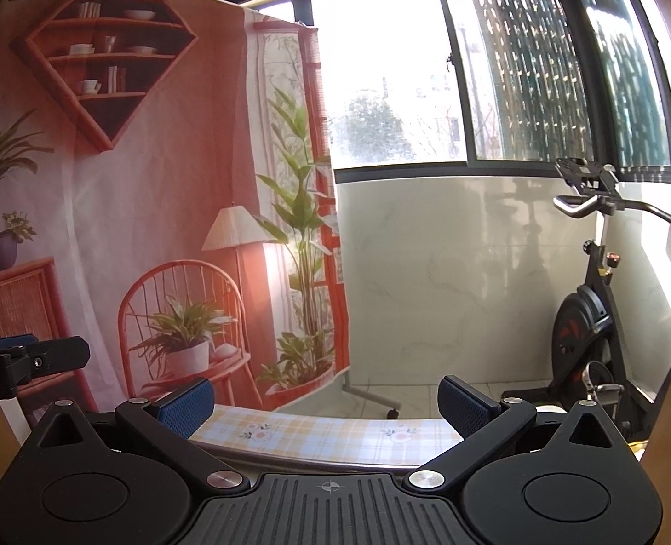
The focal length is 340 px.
What's the camera depth reading for the metal rod @ <296, 458>? Give it in centimetres.
50.0
Who is nearer to the camera, the spot at <330, 190> or the spot at <146, 238>?
spot at <146, 238>
Estimate how far the spot at <487, 465> lies from the metal rod @ <296, 458> in the physical scene. Give it in centimetres.
52.4
For this image, is the spot at <530, 220> less than 80cm away from the camera? (yes/no)
No
Please report the distance between the lens and the spot at <487, 465>. Give it in centimetres.
5.6
How much farther into the scene does the spot at <342, 32> lie than the spot at <216, 317>? Give it in centimetres.
45.5
How far do you reckon the spot at <342, 32> is from the spot at <517, 343>? Give it in centimetres.
176.2
